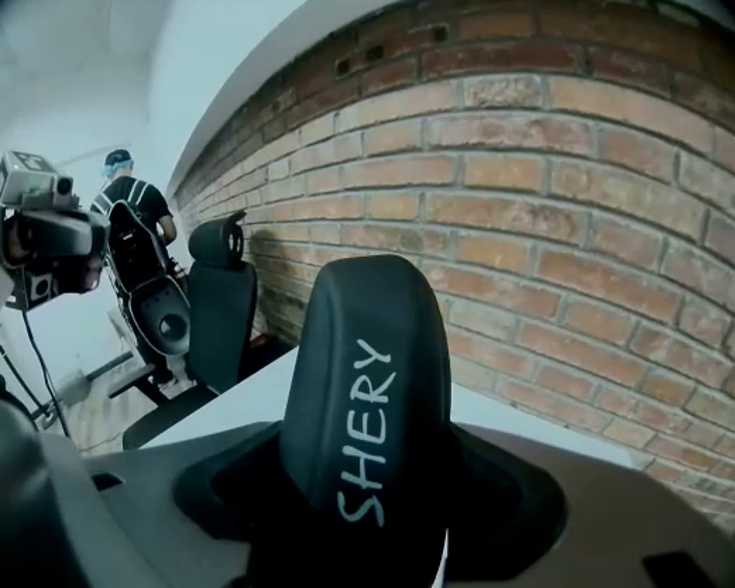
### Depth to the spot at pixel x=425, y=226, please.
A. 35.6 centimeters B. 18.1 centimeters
A

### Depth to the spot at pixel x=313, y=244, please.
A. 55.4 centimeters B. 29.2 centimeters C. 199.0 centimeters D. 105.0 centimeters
A

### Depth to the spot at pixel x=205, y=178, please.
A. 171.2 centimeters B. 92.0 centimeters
B

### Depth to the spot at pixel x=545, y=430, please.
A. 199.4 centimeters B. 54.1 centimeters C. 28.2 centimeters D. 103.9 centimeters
C

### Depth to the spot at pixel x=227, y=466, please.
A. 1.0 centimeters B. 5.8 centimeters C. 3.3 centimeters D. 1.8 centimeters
B

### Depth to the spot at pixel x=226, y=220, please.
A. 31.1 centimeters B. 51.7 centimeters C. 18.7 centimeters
B

